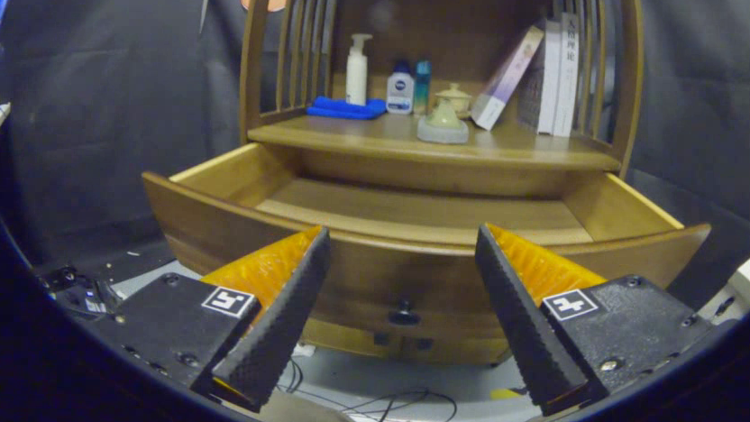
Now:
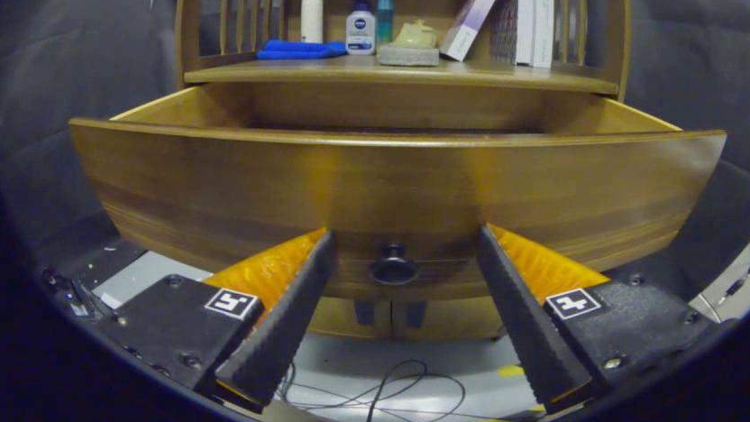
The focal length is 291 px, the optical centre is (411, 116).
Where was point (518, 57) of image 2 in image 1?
[541, 127]
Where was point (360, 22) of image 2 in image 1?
[400, 84]
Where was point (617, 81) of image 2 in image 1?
[620, 159]
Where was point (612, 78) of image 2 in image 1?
[618, 156]
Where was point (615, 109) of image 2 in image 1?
[617, 188]
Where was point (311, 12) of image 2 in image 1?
[356, 72]
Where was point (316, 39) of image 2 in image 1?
[360, 99]
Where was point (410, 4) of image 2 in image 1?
[446, 66]
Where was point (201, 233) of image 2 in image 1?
hidden
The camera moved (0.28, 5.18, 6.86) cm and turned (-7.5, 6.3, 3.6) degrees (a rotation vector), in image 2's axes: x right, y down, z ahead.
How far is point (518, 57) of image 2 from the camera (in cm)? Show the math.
Same point in image 1: (541, 127)
Lens distortion: too large to triangulate
Depth ≈ 46.6 cm
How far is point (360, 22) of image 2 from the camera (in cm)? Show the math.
Same point in image 1: (400, 84)
Lens distortion: too large to triangulate
Depth ≈ 57.0 cm
